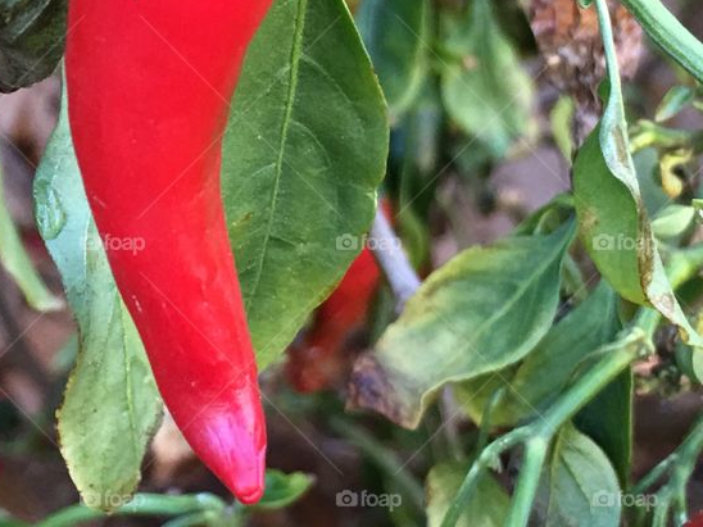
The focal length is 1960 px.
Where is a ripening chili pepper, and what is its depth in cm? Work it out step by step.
Location: (335, 323)
Edges: (302, 390), (389, 203)
Size in pixels = √((389 − 302)² + (390 − 203)²) = 206 px
Real size ≈ 3.3 cm
Depth = focal length × real size ÷ size in pixels = 1960 × 3.3 ÷ 206 = 31.4 cm
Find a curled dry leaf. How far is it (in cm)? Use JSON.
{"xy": [572, 28], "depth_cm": 24.8}
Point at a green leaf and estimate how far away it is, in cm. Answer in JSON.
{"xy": [302, 155], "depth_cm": 20.8}
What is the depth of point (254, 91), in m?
0.207
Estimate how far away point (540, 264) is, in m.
0.256
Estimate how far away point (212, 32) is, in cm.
17.3
